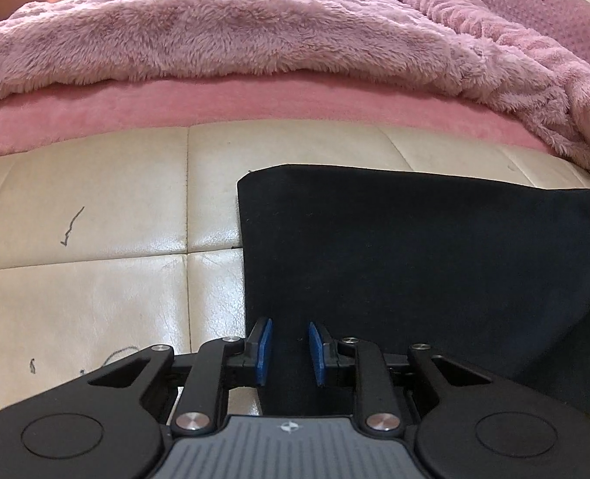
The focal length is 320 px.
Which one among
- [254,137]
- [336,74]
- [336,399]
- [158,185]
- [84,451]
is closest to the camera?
[84,451]

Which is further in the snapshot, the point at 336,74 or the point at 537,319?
the point at 336,74

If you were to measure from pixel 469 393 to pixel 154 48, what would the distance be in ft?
1.267

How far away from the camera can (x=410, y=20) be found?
0.384 m

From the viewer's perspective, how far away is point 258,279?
17.7cm

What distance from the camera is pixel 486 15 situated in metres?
0.564

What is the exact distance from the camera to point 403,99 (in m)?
0.372

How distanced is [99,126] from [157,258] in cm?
19.3

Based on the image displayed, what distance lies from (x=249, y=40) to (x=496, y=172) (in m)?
0.313

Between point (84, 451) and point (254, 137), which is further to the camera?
point (254, 137)

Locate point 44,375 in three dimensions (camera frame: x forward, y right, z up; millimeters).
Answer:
(130, -142, -76)

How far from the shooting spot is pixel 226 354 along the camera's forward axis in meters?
0.096

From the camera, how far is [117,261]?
0.185m

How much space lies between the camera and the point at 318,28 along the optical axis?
321 millimetres

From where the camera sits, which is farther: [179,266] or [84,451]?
[179,266]

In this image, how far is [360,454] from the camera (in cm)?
5.0

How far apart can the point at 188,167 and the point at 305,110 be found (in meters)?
0.147

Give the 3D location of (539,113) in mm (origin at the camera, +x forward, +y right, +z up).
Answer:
(407, 423, 221)

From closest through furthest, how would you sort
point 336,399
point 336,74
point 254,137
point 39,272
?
point 336,399, point 39,272, point 254,137, point 336,74

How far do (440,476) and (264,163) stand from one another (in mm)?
246

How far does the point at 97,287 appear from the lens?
0.171 meters

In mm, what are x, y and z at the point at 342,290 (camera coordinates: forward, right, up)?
(176, 26, -28)

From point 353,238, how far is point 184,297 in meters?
0.108
